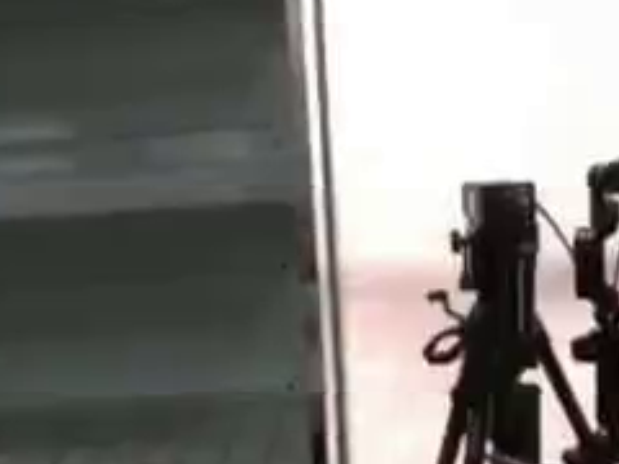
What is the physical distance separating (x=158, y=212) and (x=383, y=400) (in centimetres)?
52.9

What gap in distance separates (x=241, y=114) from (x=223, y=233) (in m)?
0.197

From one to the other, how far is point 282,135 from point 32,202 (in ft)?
1.609

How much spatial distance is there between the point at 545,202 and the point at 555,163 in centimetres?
7.3

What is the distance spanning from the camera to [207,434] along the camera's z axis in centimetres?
119.0

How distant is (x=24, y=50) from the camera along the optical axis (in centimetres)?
142.8

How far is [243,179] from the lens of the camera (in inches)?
39.72

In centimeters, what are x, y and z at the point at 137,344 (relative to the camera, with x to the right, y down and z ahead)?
(-28.2, 18.5, 139.6)

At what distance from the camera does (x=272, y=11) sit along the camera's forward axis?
140.9 centimetres

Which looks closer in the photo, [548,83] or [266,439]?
[266,439]

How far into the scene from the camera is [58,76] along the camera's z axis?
4.677 ft

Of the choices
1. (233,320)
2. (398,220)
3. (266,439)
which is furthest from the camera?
(398,220)

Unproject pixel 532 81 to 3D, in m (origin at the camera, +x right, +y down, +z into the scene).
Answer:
(0.400, -0.268, 1.561)

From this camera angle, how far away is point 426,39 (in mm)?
1553

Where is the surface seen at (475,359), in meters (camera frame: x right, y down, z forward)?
(0.227, 0.175, 1.161)

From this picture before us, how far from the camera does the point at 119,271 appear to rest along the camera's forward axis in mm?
1395

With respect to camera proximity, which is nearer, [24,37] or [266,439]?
[266,439]

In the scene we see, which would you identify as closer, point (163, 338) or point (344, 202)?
point (163, 338)

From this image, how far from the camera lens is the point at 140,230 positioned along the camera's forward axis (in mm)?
1391

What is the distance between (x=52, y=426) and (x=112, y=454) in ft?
0.636

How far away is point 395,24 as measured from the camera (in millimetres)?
1547

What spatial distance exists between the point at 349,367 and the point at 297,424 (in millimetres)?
354

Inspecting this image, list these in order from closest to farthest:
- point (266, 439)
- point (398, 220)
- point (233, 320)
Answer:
1. point (266, 439)
2. point (233, 320)
3. point (398, 220)
